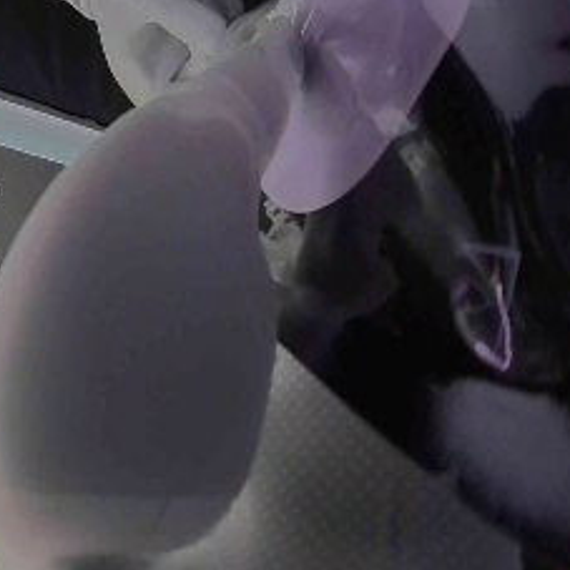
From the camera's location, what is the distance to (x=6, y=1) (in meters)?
0.81

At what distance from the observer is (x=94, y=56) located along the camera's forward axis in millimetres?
1160

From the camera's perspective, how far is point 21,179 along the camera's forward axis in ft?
3.85

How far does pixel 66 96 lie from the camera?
1283 millimetres
